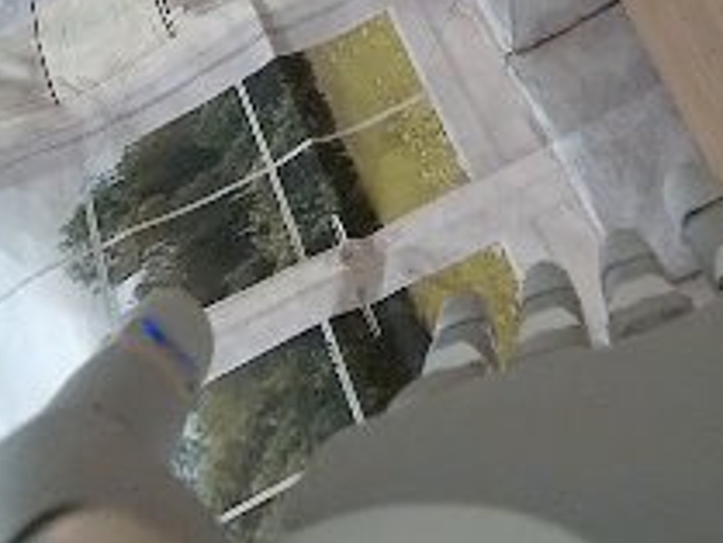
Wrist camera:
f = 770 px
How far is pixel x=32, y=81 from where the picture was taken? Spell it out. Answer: sixty-four centimetres
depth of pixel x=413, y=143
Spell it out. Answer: fifty-four centimetres
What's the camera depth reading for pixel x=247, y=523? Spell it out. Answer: forty-eight centimetres
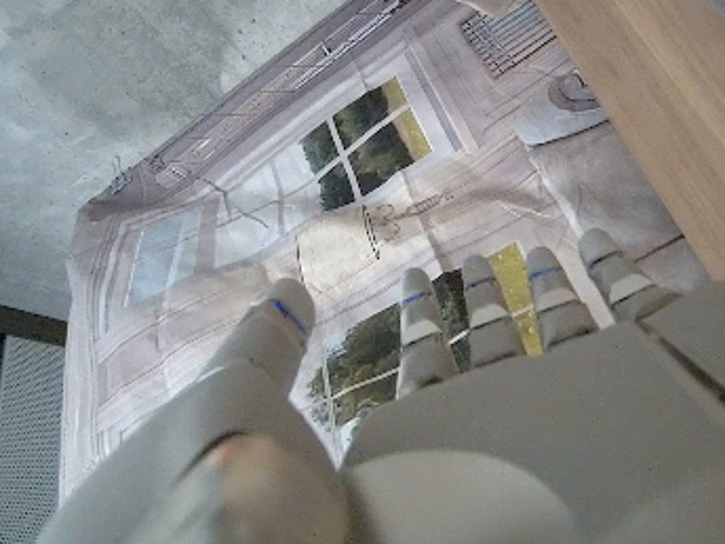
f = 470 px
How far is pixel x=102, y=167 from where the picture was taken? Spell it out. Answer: one hundred sixteen centimetres
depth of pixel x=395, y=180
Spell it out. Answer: sixty-six centimetres
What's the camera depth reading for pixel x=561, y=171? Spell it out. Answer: fifty-three centimetres
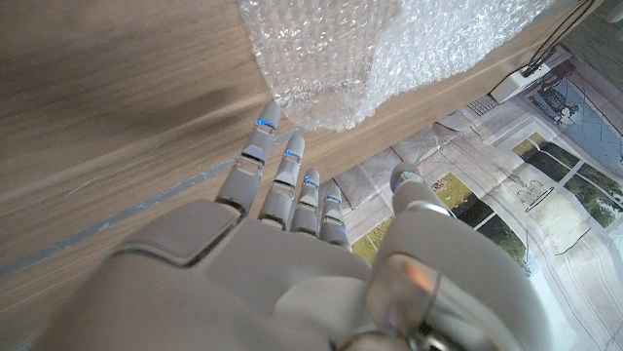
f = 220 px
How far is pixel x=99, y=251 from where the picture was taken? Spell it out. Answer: twenty-seven centimetres
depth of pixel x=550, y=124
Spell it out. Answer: sixty-four centimetres
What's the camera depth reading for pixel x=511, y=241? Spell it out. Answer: forty-seven centimetres
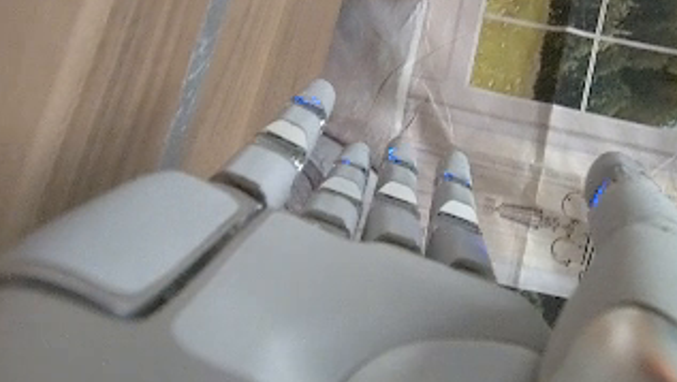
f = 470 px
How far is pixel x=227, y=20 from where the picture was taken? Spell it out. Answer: twenty-six centimetres
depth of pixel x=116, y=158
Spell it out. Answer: twenty-one centimetres
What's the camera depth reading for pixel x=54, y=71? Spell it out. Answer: sixteen centimetres
